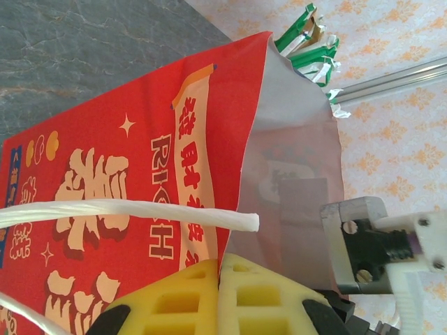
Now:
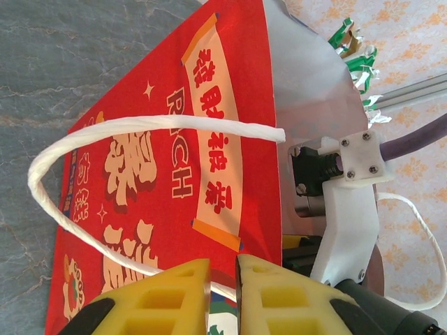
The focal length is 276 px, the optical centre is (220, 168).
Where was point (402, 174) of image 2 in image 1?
[358, 168]
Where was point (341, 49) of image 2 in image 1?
[303, 37]
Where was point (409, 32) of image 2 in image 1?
[370, 26]
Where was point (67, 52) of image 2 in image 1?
out of view
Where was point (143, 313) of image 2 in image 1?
on the gripper
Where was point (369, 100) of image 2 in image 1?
[329, 94]
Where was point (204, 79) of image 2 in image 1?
moved
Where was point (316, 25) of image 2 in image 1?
[279, 11]
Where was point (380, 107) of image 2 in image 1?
[340, 101]
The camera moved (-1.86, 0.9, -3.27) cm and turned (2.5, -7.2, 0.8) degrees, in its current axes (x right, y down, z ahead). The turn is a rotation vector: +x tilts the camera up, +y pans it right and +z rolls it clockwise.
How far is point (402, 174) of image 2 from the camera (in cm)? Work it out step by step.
In image 1: (358, 168)
Lens distortion: small
Without the rotation = (358, 168) rotated by (-2.5, 7.2, -0.8) degrees = (405, 178)
Disparity in y = 178 - 174 = 4 px, too small to triangulate
Depth by eye ≈ 68.9 cm
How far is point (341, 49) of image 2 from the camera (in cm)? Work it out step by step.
In image 1: (303, 37)
Lens distortion: small
Without the rotation = (303, 37) rotated by (-2.5, 7.2, -0.8) degrees = (339, 44)
Disparity in y = 44 - 49 = -5 px, too small to triangulate
Depth by eye ≈ 34.2 cm
